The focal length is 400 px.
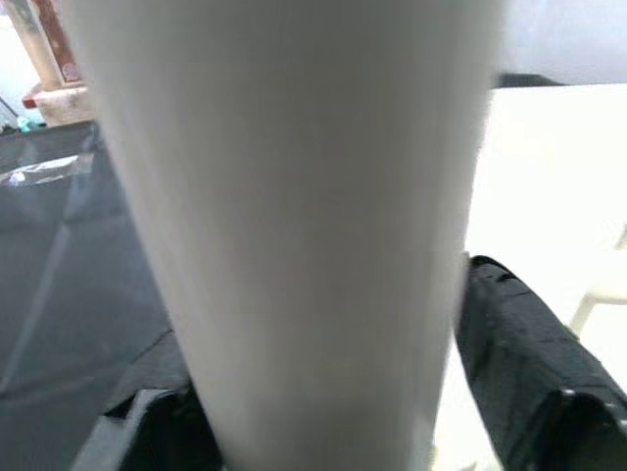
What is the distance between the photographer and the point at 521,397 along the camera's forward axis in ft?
0.207

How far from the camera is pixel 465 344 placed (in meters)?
0.082

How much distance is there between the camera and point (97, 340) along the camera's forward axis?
24.7 centimetres

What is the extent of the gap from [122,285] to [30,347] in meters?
0.065

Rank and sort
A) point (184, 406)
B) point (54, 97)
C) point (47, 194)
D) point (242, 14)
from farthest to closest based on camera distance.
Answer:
point (54, 97) > point (47, 194) > point (184, 406) > point (242, 14)

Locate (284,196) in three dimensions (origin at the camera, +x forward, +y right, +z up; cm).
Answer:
(4.4, -0.3, 0.3)

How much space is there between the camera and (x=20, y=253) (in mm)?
335

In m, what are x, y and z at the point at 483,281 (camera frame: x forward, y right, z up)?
(0.079, 0.033, -0.011)

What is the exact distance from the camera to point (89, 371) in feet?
0.746

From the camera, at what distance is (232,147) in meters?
0.042

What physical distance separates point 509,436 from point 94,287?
0.294 meters

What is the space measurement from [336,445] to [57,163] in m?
0.552

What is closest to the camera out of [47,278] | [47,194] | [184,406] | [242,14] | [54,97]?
[242,14]

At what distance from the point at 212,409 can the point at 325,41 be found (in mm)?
54

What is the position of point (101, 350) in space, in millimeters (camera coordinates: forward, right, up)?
(240, -129, -74)

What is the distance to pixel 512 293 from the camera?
7.4 centimetres

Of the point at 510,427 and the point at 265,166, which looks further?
the point at 510,427

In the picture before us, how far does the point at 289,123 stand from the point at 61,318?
0.290 m

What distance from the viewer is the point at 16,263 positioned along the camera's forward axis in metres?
0.325

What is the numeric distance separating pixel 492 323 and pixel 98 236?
0.352 metres

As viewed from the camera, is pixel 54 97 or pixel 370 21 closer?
pixel 370 21

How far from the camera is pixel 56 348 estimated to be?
0.244m

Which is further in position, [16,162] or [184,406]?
[16,162]
